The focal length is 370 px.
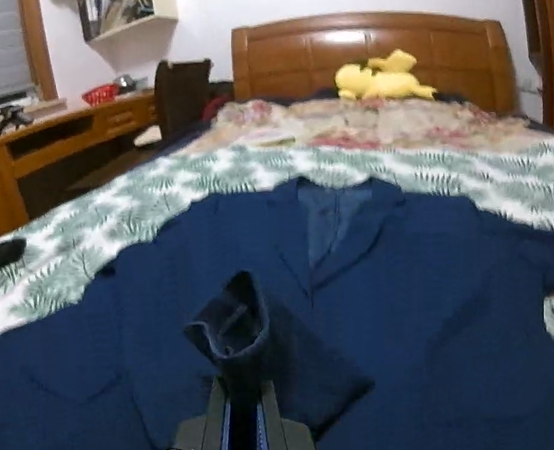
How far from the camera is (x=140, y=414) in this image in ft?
0.640

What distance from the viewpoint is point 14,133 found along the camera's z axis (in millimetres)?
1101

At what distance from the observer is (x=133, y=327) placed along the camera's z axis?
0.290 m

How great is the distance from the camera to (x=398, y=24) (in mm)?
1625

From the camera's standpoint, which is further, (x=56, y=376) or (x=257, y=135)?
(x=257, y=135)

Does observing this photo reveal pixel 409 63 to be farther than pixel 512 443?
Yes

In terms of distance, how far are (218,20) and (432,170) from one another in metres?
1.749

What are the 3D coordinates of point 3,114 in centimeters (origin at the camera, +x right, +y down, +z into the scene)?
(-115.5, -55.2, 124.5)

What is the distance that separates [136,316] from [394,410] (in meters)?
0.230

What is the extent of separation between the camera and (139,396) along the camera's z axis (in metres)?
0.208

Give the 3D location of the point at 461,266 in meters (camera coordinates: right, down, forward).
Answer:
(0.169, 0.031, 0.306)

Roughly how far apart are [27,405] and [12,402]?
0.017m

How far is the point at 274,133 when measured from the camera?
1281mm

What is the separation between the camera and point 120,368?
0.242 meters

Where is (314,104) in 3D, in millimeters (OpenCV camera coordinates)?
(171, -539, 1583)

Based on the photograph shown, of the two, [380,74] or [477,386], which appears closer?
[477,386]

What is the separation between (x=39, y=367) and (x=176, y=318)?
0.411 feet

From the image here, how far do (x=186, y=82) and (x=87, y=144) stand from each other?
519mm

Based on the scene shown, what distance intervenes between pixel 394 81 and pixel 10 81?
1.881 metres

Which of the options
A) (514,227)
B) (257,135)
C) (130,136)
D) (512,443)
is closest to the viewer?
(512,443)

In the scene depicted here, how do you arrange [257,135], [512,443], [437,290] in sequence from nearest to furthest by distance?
1. [512,443]
2. [437,290]
3. [257,135]

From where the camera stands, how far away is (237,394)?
0.093 m

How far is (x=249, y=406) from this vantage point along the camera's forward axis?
0.094 meters
